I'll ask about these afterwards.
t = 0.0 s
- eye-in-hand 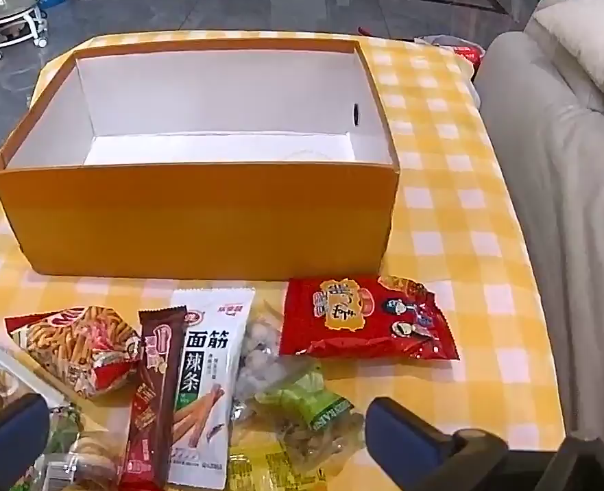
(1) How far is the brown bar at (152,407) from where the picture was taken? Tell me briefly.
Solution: Roughly 29.5 centimetres from the viewpoint.
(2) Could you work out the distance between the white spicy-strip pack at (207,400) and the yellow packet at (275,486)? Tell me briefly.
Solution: Best guess: 6.9 centimetres.
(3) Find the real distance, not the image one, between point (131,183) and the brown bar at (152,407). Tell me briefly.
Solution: Straight line: 15.0 centimetres.
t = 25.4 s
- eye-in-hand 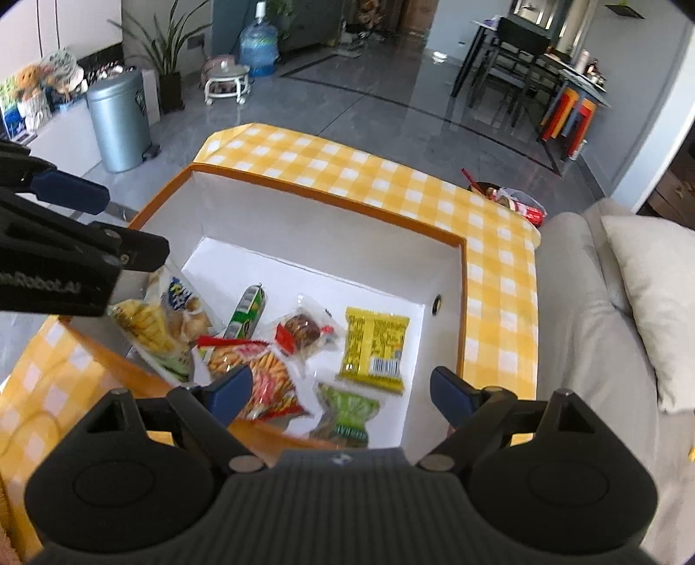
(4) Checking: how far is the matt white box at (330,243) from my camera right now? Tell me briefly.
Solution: Around 33.8 centimetres.
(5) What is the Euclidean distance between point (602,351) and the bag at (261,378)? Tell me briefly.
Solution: About 54.0 centimetres apart.
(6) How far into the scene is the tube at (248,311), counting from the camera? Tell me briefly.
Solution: Estimated at 31.1 centimetres.
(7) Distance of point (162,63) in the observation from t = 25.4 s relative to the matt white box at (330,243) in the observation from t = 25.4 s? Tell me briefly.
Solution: Roughly 172.1 centimetres.
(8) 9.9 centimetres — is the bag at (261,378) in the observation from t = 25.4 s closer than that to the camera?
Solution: no
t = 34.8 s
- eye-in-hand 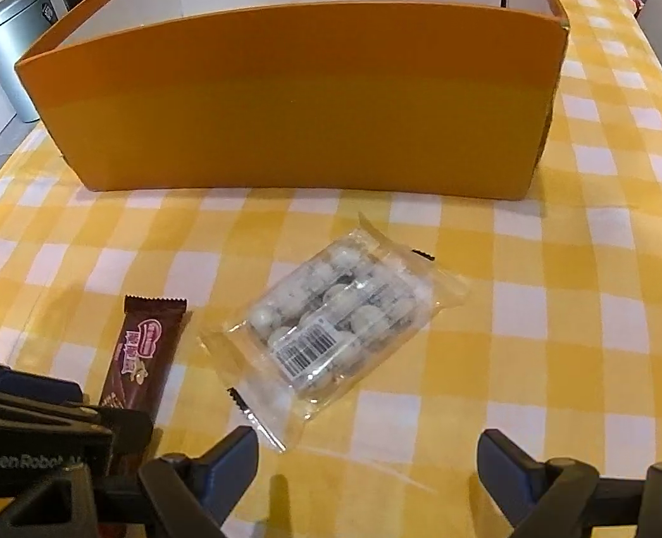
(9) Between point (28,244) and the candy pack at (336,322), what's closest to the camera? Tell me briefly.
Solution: The closer one is the candy pack at (336,322).
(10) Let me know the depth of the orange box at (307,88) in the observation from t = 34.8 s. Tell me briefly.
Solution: Somewhere near 21.6 centimetres.
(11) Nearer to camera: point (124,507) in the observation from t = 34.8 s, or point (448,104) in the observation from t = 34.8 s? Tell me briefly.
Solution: point (124,507) in the observation from t = 34.8 s
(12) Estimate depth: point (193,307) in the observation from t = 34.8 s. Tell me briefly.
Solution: It's roughly 23.6 centimetres from the lens.
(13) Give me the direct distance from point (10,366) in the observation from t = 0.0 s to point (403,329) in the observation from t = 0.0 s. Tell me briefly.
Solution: About 26.5 centimetres.
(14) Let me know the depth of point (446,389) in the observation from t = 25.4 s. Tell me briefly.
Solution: Roughly 10.6 centimetres from the viewpoint.
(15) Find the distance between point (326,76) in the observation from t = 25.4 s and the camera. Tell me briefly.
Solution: Point (326,76) in the observation from t = 25.4 s sits about 202.5 centimetres away.
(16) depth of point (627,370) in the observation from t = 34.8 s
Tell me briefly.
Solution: Maybe 18.7 centimetres.
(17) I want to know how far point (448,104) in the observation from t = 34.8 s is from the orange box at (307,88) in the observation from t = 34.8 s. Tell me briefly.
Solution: Just about 6.6 centimetres.
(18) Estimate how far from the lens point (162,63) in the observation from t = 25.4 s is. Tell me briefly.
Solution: About 119.7 centimetres.
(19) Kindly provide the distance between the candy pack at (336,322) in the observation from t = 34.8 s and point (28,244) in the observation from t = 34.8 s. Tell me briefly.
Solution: Looks like 23.2 centimetres.
